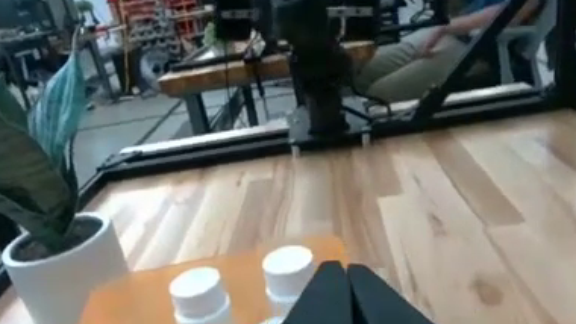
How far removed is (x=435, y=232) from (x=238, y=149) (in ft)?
1.279

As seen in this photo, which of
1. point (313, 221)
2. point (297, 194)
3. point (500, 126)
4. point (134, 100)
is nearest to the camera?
point (313, 221)

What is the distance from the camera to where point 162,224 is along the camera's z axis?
23.79 inches

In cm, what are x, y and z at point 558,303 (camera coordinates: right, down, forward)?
(19.9, 10.4, 34.4)

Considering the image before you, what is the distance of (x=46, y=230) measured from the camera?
16.76 inches

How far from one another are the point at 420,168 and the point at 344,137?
157 mm

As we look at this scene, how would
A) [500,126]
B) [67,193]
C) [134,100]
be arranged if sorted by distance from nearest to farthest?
1. [67,193]
2. [500,126]
3. [134,100]

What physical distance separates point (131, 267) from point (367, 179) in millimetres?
299

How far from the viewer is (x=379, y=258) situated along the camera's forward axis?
1.471 ft

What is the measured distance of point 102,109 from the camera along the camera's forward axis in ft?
15.268

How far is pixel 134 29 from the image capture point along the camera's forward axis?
4.363 metres

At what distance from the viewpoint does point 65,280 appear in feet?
1.350

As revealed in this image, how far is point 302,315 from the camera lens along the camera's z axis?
7.9cm

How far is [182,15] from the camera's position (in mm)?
4225

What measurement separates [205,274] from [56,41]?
483.5 centimetres

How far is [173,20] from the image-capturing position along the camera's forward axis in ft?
13.905

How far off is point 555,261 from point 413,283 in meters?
0.120

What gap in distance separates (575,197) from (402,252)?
192 mm

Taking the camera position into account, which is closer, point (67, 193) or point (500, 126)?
point (67, 193)

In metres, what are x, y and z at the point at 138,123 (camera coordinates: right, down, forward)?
(-1.170, -0.295, 3.932)

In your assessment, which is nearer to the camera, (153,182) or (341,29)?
(341,29)

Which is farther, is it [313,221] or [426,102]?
[426,102]

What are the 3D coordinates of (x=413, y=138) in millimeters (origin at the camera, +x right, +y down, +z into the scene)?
(184, -34, 724)
